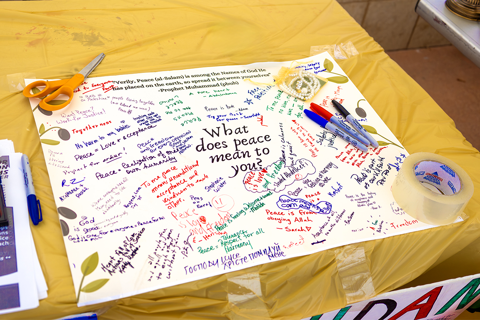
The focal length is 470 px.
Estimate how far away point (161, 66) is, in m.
0.944
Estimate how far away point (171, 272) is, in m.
0.656
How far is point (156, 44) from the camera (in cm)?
99.9
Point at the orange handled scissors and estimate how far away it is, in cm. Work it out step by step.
Location: (61, 86)
Endpoints: (27, 97), (104, 56)
Span in the image = √((104 - 27)² + (97 - 56)²) = 87 px
Physical span ≈ 15.5 cm
Depth = focal length × physical span / span in the image = 470 × 15.5 / 87 = 83.7 cm
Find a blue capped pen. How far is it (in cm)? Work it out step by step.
Location: (31, 193)
Endpoints: (23, 154), (37, 224)
Span in the image = √((37 - 23)² + (224 - 154)²) = 71 px
Physical span ≈ 10.3 cm
Depth = focal length × physical span / span in the image = 470 × 10.3 / 71 = 68.2 cm
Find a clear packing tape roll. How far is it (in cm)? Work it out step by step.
Location: (432, 188)
Endpoints: (397, 174), (467, 202)
Span in the image = √((467 - 397)² + (202 - 174)²) = 75 px
Physical span ≈ 11.7 cm
Depth = focal length × physical span / span in the image = 470 × 11.7 / 75 = 73.3 cm
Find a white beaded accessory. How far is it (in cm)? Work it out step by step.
Location: (301, 85)
Endpoints: (278, 84), (324, 84)
Span in the image = 324 - 278 = 46 px
Physical span ≈ 8.9 cm
Depth = focal length × physical span / span in the image = 470 × 8.9 / 46 = 90.9 cm
